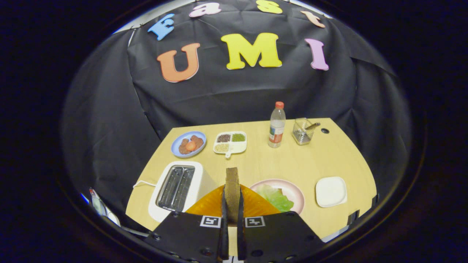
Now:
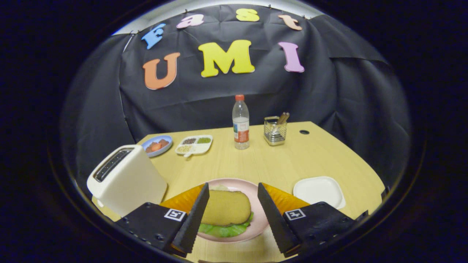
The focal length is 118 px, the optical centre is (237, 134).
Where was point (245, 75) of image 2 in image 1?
[272, 69]
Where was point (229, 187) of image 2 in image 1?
[273, 186]
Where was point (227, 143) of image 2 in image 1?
[260, 140]
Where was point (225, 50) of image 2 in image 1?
[251, 43]
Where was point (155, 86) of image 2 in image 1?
[175, 78]
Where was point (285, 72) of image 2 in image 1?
[311, 69]
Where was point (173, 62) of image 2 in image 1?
[193, 53]
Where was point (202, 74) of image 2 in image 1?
[228, 67]
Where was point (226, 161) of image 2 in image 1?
[264, 160]
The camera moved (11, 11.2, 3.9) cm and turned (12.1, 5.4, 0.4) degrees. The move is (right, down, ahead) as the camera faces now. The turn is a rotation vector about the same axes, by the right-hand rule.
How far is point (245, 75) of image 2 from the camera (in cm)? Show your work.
Same point in image 1: (272, 69)
Lens distortion: too large to triangulate
Depth by eye: about 69.5 cm
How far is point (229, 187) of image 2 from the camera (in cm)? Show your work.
Same point in image 1: (273, 186)
Lens distortion: too large to triangulate
Depth by eye: about 27.3 cm
